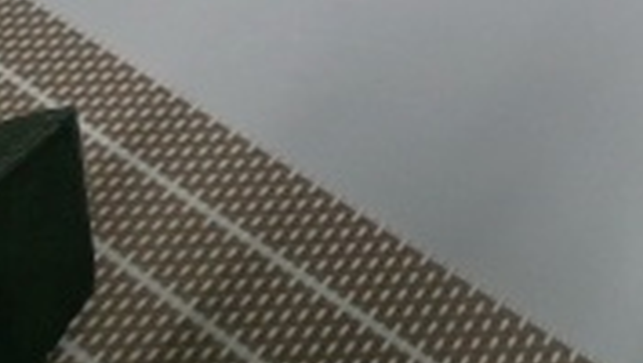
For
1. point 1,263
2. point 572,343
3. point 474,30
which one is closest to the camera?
point 1,263

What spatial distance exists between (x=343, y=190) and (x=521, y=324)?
0.106 ft

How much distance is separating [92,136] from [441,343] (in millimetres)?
62

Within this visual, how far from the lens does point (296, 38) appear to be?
13.2 centimetres

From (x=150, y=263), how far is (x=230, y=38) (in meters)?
0.04

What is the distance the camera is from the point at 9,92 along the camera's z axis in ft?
0.43

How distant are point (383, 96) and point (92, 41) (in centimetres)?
5.0

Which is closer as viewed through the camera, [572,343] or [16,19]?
[572,343]

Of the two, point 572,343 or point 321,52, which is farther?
point 321,52

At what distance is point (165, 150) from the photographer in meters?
0.12

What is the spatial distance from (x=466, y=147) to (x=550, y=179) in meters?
0.01

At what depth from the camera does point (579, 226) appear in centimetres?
11.5

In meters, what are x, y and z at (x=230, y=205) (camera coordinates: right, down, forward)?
(-0.013, 0.003, 0.121)

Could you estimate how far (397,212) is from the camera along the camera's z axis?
118mm

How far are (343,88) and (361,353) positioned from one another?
4.2 centimetres

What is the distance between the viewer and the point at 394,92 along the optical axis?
12.6 cm

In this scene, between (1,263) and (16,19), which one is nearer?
(1,263)

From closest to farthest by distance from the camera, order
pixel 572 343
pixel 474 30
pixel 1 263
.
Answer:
pixel 1 263
pixel 572 343
pixel 474 30

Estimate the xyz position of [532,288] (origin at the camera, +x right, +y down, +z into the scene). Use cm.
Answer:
(3.0, 1.5, 11.2)

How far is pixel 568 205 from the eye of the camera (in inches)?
4.58

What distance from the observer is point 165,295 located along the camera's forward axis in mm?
116

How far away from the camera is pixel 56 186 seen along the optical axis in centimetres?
8.6

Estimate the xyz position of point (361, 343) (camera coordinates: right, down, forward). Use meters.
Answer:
(0.006, 0.022, 0.111)
